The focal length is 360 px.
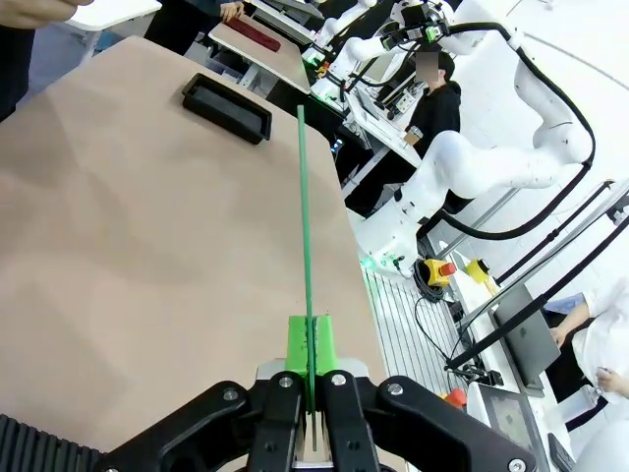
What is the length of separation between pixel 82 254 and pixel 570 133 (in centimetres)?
98.6

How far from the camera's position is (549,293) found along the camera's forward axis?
61.8 cm

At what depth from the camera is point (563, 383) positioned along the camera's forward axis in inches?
50.64

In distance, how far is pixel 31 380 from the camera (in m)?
0.20

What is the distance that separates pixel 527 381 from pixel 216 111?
118.3cm

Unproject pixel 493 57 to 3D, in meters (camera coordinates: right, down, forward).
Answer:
(2.075, -2.122, 3.372)

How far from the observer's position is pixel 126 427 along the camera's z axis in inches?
8.86

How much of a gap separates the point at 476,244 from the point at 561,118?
245.0 centimetres

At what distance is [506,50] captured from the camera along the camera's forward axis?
3212 mm

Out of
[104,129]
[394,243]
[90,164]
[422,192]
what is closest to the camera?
[90,164]

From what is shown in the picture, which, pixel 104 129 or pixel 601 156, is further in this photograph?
pixel 601 156

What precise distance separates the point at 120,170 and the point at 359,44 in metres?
1.62

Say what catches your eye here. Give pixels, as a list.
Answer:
- PCB (304, 215)

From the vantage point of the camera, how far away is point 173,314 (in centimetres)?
32.6

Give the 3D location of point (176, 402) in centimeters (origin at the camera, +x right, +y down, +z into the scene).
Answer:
(-11.7, 13.7, 26.8)

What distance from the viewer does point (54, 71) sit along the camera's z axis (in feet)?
4.45

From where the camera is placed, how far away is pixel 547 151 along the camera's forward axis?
29.92 inches

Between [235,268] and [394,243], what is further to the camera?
[394,243]
